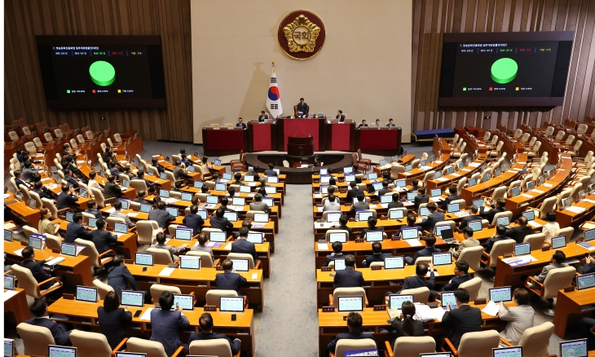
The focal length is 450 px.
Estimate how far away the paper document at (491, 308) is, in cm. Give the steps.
Opposite edges: (486, 305), (497, 313)
Real size ~ 16.6 cm
Size in the image = sqrt((497 - 486)**2 + (313 - 305)**2) = 14 px
Depth = focal length * real size / size in the image = 450 * 16.6 / 14 = 533.6 cm
